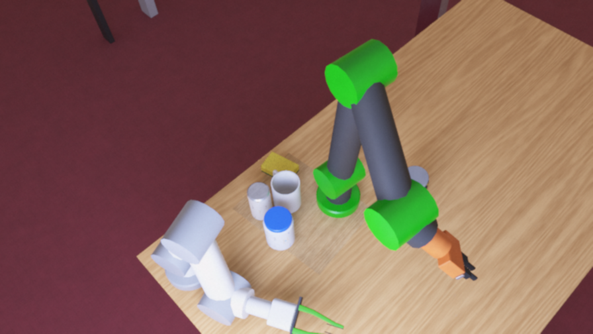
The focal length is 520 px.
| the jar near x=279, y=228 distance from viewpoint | 1.42 m |
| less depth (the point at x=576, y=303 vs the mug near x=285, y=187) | the mug near x=285, y=187 |
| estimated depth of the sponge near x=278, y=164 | 1.65 m |
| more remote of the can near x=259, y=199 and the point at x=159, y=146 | the point at x=159, y=146 |
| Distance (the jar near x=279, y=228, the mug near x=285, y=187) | 0.22 m |
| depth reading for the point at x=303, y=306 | 1.33 m |
